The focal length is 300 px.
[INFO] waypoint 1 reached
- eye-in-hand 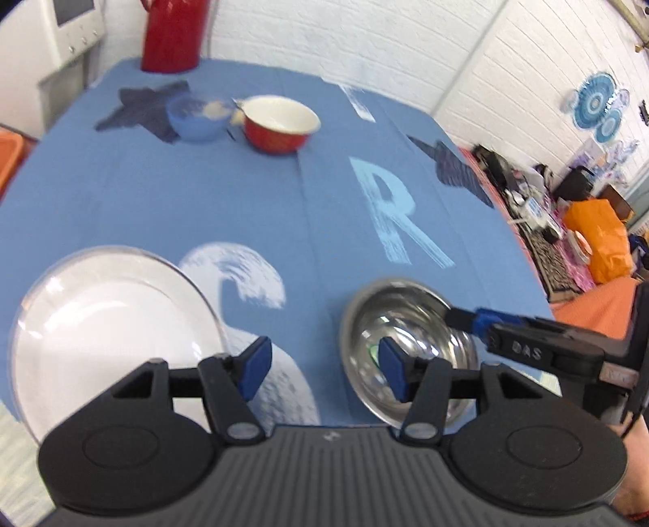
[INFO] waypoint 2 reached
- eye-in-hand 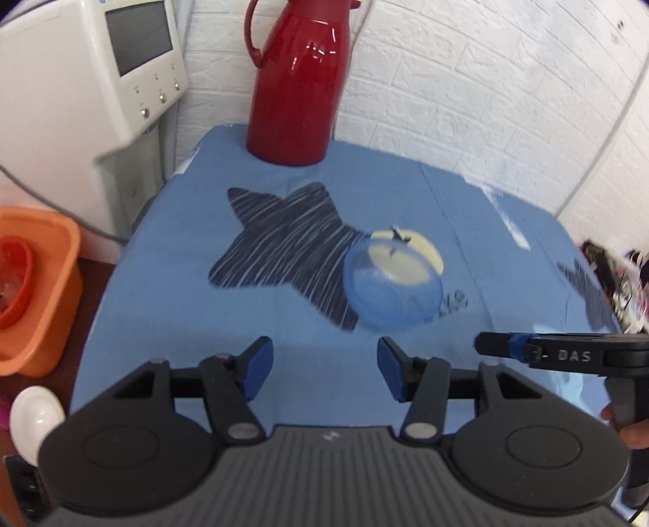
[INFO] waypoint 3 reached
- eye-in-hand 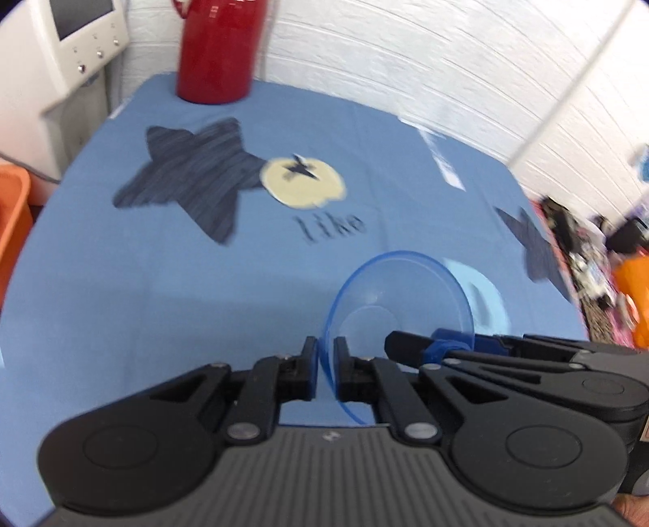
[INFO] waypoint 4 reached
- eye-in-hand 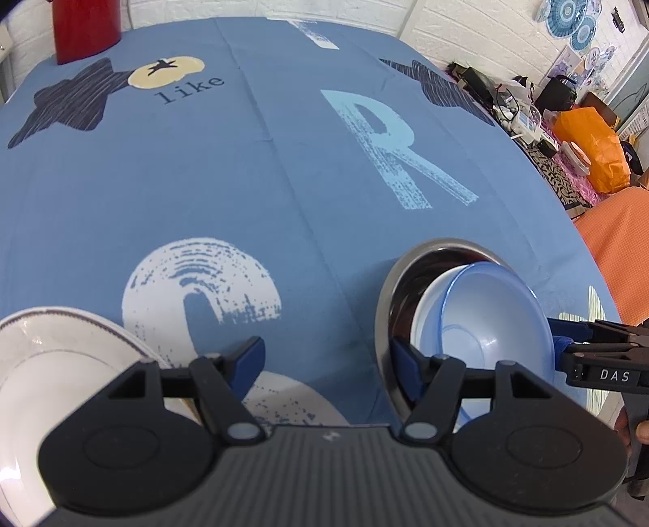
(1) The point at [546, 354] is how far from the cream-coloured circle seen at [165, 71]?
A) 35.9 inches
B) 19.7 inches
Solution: B
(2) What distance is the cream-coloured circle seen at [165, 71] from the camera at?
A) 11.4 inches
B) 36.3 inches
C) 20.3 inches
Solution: A
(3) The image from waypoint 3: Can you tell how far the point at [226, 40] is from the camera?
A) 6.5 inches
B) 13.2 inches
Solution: B
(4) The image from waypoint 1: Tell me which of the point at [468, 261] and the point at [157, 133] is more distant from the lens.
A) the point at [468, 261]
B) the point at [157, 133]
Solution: A
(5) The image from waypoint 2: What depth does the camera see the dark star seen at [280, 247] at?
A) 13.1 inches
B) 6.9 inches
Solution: A
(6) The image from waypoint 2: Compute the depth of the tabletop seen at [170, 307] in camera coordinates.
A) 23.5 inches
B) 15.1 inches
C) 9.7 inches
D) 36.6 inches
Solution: C
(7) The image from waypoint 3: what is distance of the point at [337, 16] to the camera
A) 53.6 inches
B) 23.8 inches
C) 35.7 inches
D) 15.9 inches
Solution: D
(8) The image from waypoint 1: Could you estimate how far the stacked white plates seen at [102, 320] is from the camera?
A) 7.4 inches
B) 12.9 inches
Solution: A
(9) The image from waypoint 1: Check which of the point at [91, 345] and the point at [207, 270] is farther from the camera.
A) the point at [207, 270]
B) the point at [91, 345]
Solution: A
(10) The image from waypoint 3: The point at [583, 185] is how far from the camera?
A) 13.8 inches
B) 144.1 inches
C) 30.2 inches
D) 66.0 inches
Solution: C
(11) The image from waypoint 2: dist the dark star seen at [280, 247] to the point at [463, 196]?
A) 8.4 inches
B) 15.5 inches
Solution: B
